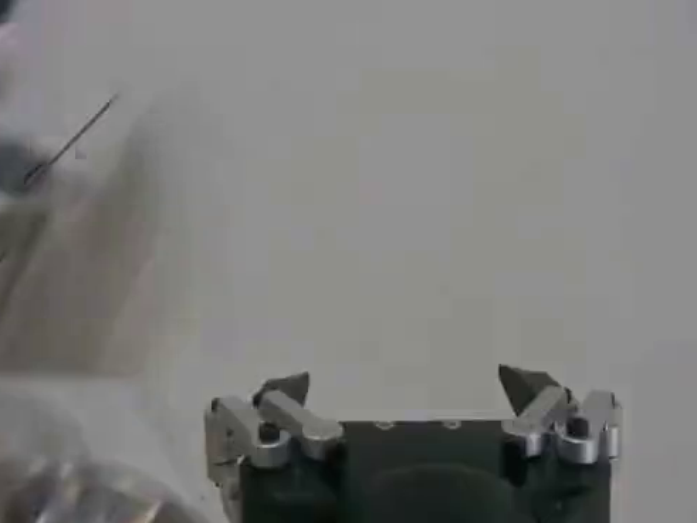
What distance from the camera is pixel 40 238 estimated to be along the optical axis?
4.375 ft

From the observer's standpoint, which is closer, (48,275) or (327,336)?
(327,336)

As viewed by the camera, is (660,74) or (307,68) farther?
(307,68)

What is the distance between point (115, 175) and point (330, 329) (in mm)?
764

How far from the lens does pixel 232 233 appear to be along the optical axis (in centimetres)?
82.7

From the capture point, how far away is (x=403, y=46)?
2.102 ft

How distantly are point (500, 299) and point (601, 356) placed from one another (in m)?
0.12

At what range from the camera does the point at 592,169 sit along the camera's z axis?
1.527ft

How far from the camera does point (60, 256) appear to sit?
1251mm

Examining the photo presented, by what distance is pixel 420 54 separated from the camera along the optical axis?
622 mm

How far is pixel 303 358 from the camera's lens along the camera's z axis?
2.214 feet

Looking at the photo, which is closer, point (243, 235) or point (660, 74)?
point (660, 74)

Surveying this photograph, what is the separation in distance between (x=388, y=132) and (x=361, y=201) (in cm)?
10.1

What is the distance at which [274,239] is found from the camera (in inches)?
29.82

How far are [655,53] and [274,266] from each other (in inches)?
22.27

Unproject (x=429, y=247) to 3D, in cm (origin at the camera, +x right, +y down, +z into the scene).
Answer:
(10.4, -1.7, 58.3)

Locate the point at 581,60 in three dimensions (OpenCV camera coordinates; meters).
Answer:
(0.254, -0.219, 0.486)

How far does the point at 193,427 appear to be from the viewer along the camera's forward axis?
0.80m

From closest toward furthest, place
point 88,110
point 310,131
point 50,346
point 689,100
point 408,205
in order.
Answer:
point 689,100 → point 408,205 → point 310,131 → point 88,110 → point 50,346

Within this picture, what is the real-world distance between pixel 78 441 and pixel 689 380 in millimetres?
843

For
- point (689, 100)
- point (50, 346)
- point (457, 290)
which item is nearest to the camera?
point (689, 100)

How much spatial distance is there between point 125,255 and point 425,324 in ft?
2.48

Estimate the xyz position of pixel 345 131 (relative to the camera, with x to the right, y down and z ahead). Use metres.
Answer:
(-0.003, -0.192, 0.693)
